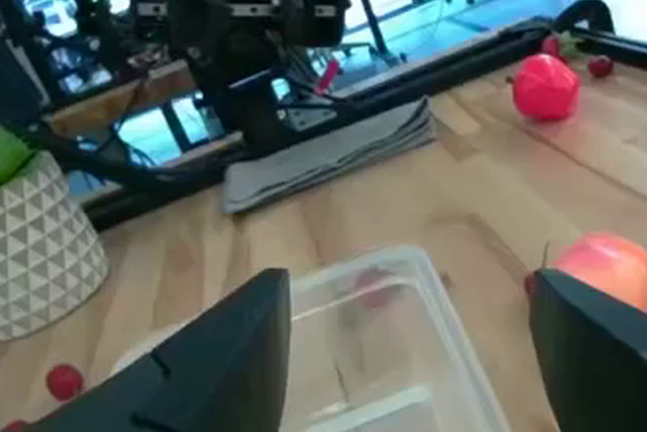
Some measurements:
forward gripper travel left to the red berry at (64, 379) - 269 millimeters.
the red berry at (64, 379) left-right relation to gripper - Left.
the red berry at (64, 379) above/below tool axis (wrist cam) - Down 222 millimeters.
